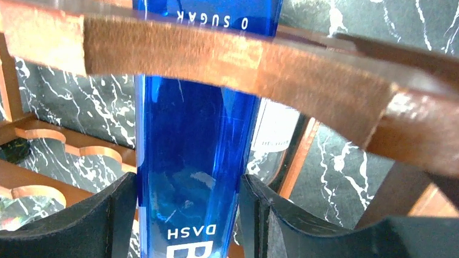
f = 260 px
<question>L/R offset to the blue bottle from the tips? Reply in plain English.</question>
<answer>That's 0.004 meters to the right.</answer>
